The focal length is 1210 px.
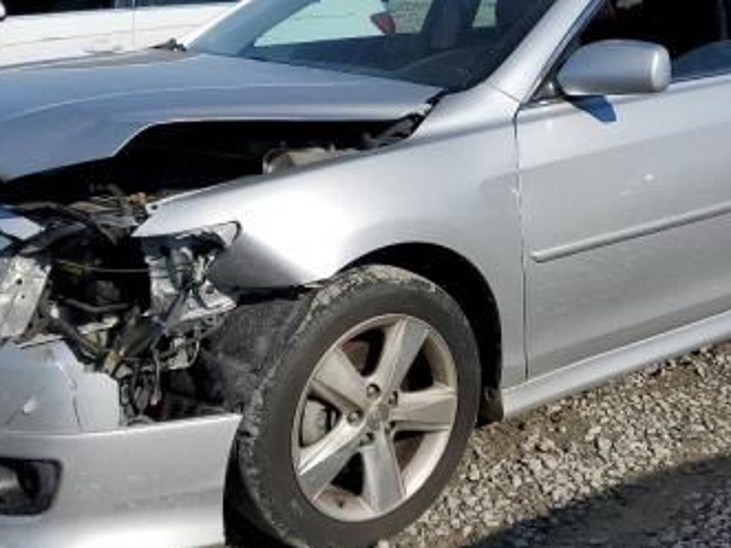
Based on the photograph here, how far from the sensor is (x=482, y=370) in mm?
3463

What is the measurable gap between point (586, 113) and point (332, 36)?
1.00m

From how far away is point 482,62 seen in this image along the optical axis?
352 centimetres

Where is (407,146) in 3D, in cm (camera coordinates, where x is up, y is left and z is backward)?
(34, -11, -321)

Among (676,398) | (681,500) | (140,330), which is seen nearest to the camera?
(140,330)

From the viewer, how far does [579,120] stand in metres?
3.50

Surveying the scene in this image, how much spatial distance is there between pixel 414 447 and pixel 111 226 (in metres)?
1.07

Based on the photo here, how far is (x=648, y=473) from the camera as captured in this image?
3697 millimetres

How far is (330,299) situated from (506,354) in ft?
2.25

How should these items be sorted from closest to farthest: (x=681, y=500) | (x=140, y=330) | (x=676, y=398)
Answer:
(x=140, y=330), (x=681, y=500), (x=676, y=398)

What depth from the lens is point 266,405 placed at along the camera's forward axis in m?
2.91

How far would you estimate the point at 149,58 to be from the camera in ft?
13.5

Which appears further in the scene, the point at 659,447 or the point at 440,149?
the point at 659,447

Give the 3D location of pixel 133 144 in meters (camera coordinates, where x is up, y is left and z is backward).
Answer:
(0.34, 0.61, -3.25)

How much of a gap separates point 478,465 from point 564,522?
16.5 inches

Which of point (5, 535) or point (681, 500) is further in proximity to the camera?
point (681, 500)

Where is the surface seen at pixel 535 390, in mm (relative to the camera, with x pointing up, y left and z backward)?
(-342, -502, -3559)

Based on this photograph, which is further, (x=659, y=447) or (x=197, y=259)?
(x=659, y=447)

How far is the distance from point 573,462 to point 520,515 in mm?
389

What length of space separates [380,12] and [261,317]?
5.24ft

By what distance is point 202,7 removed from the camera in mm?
7440

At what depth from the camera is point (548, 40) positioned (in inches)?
139

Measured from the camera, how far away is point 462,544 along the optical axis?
329cm
